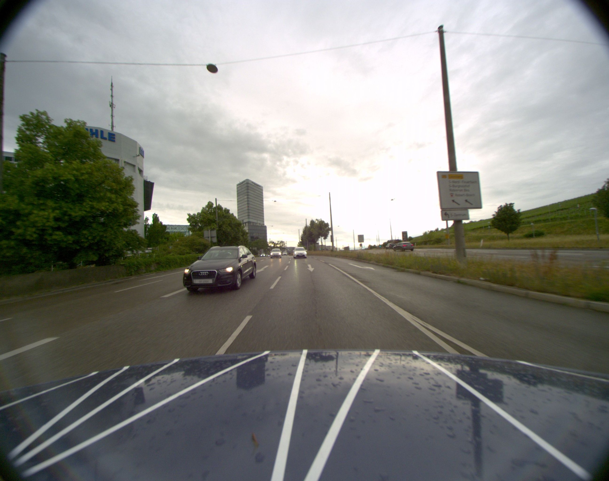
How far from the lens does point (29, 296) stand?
893 cm

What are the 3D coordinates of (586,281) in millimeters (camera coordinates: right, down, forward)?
(7209, 1003, 5489)

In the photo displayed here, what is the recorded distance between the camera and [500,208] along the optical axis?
3755 centimetres

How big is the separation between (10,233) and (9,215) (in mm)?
778

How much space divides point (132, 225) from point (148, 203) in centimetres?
6151

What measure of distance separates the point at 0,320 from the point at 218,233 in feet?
98.9

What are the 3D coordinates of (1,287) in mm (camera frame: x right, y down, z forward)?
(-11701, 1706, 8219)

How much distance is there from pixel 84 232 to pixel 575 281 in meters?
19.8

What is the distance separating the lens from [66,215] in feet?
34.4

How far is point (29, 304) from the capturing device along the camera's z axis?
8136 millimetres

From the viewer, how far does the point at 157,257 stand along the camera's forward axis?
58.6 feet

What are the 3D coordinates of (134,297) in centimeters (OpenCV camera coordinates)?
(-628, 201, 782)

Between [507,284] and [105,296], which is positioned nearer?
[507,284]

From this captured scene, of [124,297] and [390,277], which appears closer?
[124,297]

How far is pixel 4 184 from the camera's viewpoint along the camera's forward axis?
10.4m

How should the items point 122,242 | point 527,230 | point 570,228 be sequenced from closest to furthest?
point 122,242 < point 570,228 < point 527,230

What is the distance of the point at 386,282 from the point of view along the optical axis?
8.92 metres

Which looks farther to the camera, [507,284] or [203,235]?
[203,235]

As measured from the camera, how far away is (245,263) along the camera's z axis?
8.82 m

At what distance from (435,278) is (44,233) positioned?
17264mm

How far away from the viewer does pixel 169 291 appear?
8.73 meters

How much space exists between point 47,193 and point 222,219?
96.6 feet

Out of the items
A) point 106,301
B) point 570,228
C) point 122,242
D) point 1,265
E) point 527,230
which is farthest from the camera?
point 527,230
